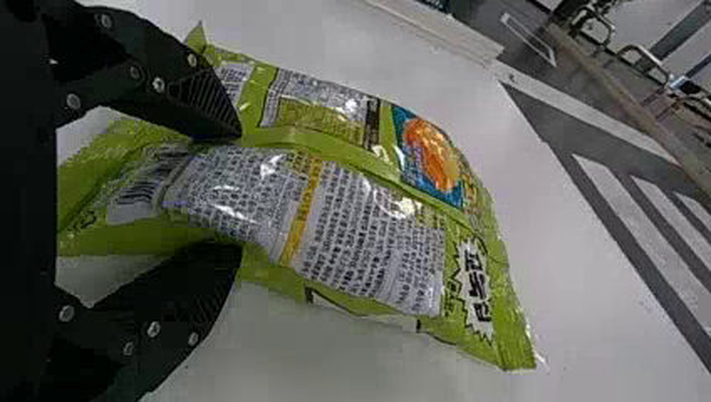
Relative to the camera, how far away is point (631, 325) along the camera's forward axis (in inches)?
13.16

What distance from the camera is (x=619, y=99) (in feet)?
19.67

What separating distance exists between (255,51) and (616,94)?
7.40m

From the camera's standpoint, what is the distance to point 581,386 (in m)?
0.25

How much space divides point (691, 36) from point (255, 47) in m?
15.32

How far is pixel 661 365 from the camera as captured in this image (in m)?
0.32

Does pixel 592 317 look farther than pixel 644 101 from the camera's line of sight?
No

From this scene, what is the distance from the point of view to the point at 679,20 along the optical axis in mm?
10669

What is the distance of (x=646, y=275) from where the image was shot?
7.472 feet

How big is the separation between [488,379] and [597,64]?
8087mm

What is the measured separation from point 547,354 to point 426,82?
344mm

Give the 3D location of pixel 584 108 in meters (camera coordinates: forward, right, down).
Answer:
(4.487, 2.769, -1.137)

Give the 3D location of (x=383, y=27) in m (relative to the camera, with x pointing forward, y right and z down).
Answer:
(0.532, 0.032, -0.252)

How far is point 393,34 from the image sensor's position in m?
0.54

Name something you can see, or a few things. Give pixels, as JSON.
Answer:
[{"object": "green bag", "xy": [369, 233]}]

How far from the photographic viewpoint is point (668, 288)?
7.584 feet

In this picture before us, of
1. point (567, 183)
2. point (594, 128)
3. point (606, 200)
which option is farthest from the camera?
point (594, 128)

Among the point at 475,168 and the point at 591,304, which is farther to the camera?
the point at 475,168
